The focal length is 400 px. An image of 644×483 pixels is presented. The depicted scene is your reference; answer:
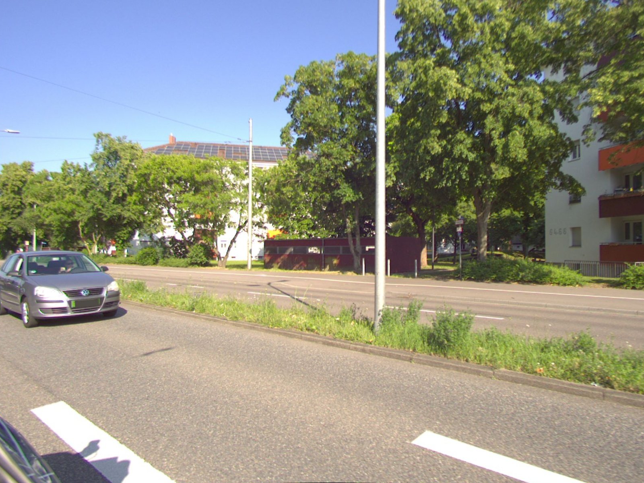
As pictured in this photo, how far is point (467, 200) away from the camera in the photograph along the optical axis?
3529cm

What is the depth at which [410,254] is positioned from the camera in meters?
26.9

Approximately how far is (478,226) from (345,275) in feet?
23.5

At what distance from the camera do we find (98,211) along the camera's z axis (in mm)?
39516

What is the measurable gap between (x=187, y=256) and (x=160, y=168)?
925 centimetres

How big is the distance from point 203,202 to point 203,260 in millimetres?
5702

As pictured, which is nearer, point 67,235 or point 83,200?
point 83,200

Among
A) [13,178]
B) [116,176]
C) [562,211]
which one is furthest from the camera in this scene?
[13,178]

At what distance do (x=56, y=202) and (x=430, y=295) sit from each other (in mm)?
49583

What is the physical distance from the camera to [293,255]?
29432mm

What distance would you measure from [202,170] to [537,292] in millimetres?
24666

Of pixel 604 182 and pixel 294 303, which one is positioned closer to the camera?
pixel 294 303

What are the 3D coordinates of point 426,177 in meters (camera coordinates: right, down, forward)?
(4.54, -2.67, 17.19)

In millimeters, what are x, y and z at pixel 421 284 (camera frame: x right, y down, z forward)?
(4032, 1695, 16090)

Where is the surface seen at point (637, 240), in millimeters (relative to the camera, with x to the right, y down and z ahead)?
(16355, -20, 20383)

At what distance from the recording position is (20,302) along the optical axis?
8341mm

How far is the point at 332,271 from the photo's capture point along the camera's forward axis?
81.7 feet

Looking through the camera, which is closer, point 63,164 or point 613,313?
point 613,313

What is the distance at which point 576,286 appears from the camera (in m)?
14.2

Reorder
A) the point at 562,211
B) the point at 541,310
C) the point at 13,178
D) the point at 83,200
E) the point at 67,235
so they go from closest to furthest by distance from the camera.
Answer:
the point at 541,310, the point at 562,211, the point at 83,200, the point at 67,235, the point at 13,178

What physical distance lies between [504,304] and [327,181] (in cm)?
1330

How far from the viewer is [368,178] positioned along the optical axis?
23.0 m

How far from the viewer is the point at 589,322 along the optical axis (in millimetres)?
7986
